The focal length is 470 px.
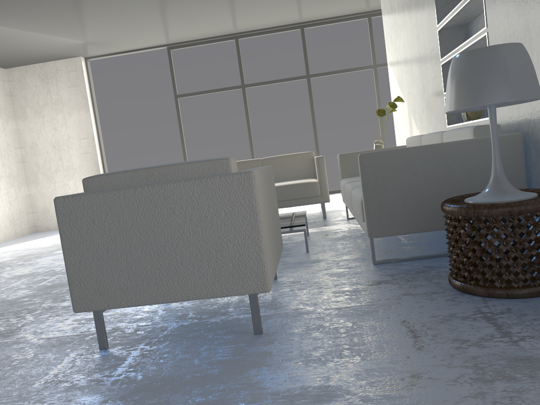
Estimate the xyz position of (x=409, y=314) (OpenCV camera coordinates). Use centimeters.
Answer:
(51, 41, 170)

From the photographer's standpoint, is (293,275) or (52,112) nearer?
(293,275)

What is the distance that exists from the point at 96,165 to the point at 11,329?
517 centimetres

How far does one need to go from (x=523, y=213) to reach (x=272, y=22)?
551 centimetres

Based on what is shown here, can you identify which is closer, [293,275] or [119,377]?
[119,377]

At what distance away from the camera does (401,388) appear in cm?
120

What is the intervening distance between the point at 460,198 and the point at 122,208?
4.63ft

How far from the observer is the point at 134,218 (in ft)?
5.51

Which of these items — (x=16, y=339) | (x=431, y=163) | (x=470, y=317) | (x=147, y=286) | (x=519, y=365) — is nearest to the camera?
(x=519, y=365)

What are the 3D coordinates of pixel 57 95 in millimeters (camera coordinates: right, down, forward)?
(-3163, -1591, 6968)

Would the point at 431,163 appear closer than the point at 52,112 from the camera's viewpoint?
Yes

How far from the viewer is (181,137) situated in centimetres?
704

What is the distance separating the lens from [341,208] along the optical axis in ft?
16.7

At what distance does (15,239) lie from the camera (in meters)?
6.63

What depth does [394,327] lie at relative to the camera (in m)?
1.60

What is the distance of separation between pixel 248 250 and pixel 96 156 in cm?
598

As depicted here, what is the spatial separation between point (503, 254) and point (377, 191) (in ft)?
2.54

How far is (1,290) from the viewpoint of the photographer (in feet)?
10.3

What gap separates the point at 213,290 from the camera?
168 centimetres

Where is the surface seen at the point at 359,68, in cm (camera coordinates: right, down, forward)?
(129, -193, 672)

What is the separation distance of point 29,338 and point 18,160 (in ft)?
19.2

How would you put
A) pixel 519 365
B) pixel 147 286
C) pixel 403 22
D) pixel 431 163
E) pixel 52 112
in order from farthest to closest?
pixel 52 112 → pixel 403 22 → pixel 431 163 → pixel 147 286 → pixel 519 365

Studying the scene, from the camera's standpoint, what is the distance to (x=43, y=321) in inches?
88.9
